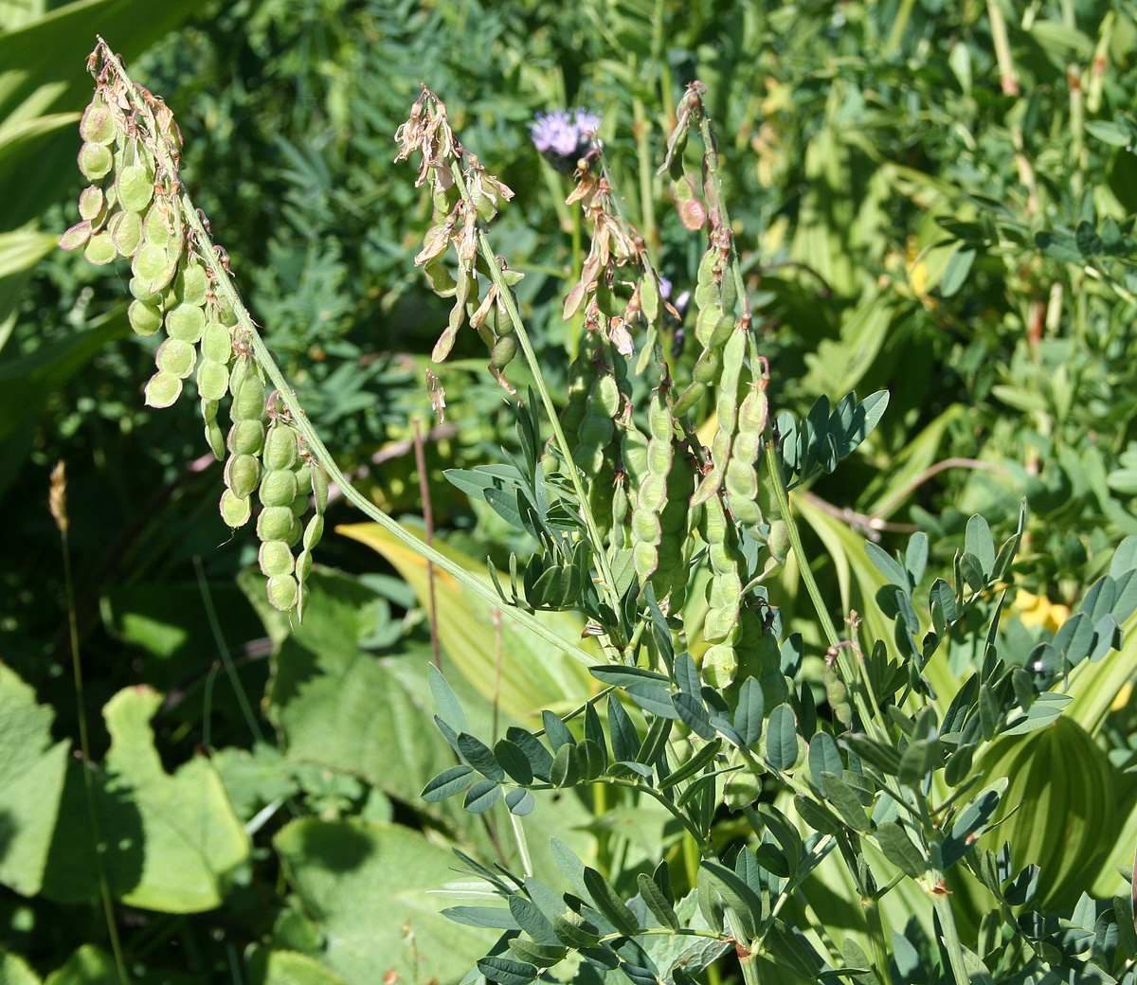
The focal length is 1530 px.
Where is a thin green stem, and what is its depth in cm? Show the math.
Pixel: (305, 425)
Endpoints: (100, 39), (586, 666)
Size in the image = √((586 − 100)² + (666 − 39)²) = 793 px
Actual size ≈ 19.5 cm
Depth = focal length × actual size ÷ size in the image = 1530 × 19.5 ÷ 793 = 37.6 cm
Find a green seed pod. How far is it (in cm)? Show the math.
Pixel: (578, 391)
Endpoints: (568, 434), (587, 347)
Size in the image = √((587 − 568)² + (434 − 347)²) = 89 px
Actual size ≈ 2.4 cm
Depth = focal length × actual size ÷ size in the image = 1530 × 2.4 ÷ 89 = 41.3 cm
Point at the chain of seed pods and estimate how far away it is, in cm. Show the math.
Pixel: (192, 324)
Endpoints: (92, 56), (301, 610)
Size in the image = √((301 − 92)² + (610 − 56)²) = 592 px
Actual size ≈ 14.6 cm
Depth = focal length × actual size ÷ size in the image = 1530 × 14.6 ÷ 592 = 37.7 cm
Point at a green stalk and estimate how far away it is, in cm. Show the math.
Pixel: (544, 397)
Endpoints: (455, 169), (619, 601)
Size in the image = √((619 − 455)² + (601 − 169)²) = 462 px
Actual size ≈ 11.5 cm
Depth = focal length × actual size ÷ size in the image = 1530 × 11.5 ÷ 462 = 38.1 cm
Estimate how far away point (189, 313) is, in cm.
37.8
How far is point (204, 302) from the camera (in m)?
0.378
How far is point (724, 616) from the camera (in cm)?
38.5
